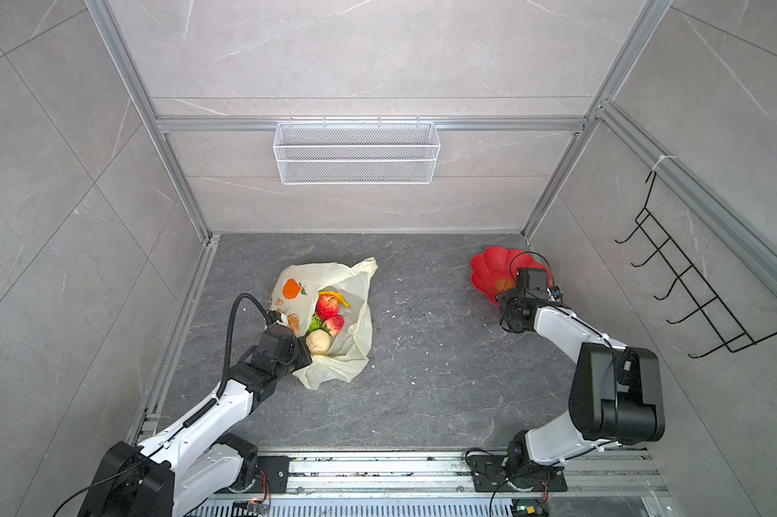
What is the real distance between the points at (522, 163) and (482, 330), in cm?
53.6
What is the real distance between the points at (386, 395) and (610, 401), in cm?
50.7
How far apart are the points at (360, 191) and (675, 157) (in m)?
0.78
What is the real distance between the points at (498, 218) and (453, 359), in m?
0.57
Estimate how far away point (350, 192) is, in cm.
114.4
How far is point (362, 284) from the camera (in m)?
0.88
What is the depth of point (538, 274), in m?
0.74
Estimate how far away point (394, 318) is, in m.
1.01
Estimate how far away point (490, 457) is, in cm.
76.7
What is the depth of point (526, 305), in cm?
70.1
